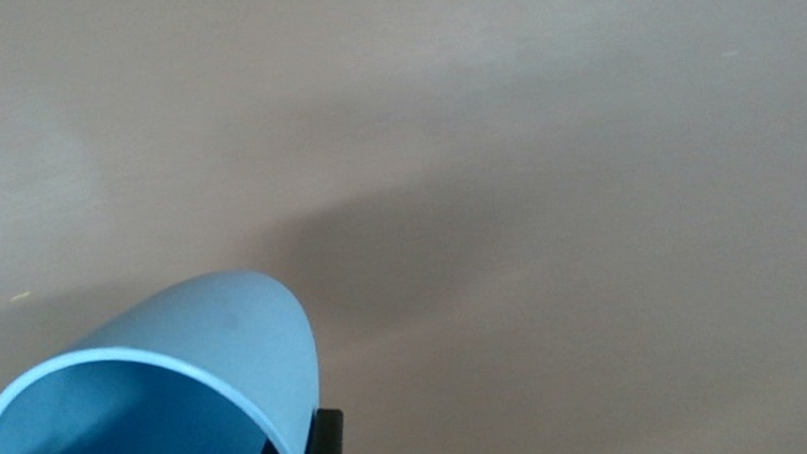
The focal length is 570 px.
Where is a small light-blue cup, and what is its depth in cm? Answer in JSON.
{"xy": [173, 396], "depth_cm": 20.9}
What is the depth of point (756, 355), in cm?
40.3
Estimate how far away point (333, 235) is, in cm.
32.5
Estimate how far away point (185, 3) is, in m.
0.290
